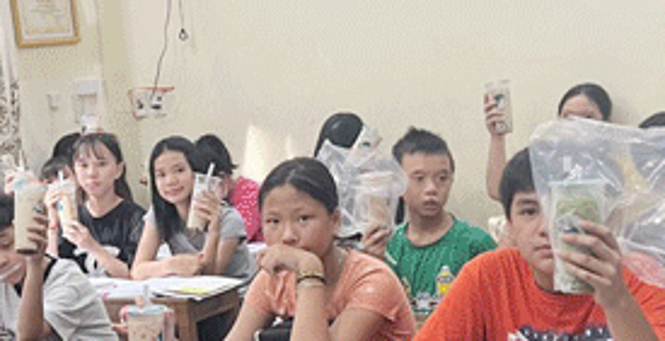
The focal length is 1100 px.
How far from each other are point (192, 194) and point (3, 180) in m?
1.19

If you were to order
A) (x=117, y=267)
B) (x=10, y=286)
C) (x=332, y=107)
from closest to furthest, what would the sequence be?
(x=10, y=286) → (x=117, y=267) → (x=332, y=107)

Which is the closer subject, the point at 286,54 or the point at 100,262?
the point at 100,262

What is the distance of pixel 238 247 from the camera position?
13.6 feet

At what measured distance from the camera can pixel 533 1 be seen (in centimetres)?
477

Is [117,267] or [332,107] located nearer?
[117,267]

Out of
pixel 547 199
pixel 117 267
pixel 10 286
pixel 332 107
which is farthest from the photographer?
pixel 332 107

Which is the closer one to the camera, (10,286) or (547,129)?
(547,129)

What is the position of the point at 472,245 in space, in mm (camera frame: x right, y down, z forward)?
(400, 218, 3236)

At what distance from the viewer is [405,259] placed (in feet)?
10.8

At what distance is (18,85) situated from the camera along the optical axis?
17.1 ft

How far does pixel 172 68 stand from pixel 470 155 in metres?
1.68

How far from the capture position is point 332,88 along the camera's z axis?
5.30m

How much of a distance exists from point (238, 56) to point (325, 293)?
3.28 metres

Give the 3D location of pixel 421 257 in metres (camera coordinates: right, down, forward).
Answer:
(0.26, 0.26, 3.27)

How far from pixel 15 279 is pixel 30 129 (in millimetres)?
2260

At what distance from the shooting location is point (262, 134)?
18.0ft

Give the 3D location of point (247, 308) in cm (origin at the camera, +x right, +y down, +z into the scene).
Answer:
(-20, 33, 262)

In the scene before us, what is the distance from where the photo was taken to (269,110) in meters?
5.48

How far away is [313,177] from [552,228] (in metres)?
0.71

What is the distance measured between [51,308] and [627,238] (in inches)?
67.3

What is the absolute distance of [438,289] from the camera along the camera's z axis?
10.6 ft

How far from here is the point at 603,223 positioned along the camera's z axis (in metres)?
1.81
